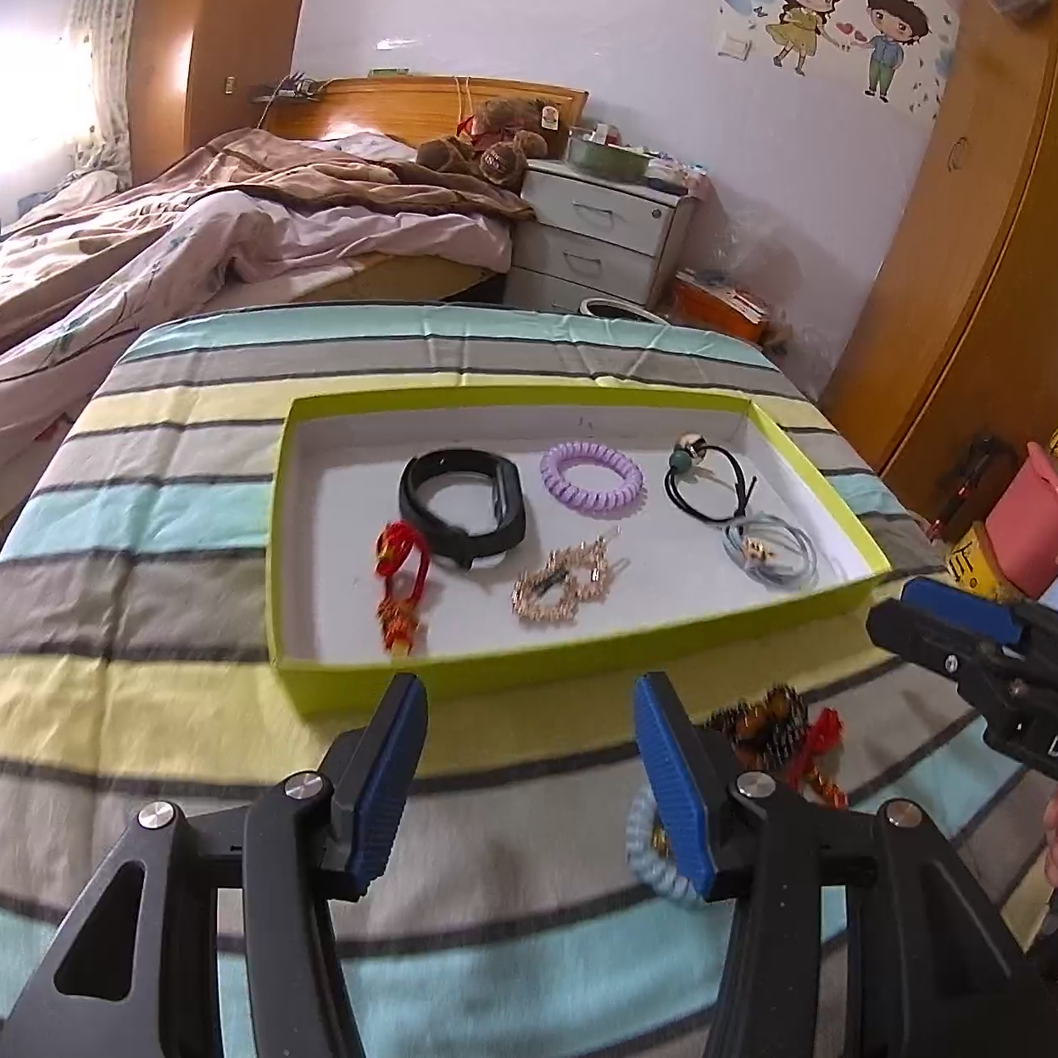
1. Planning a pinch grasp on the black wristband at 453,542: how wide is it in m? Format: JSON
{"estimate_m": 0.051}
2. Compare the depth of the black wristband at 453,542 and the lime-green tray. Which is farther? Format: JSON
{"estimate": "black wristband"}
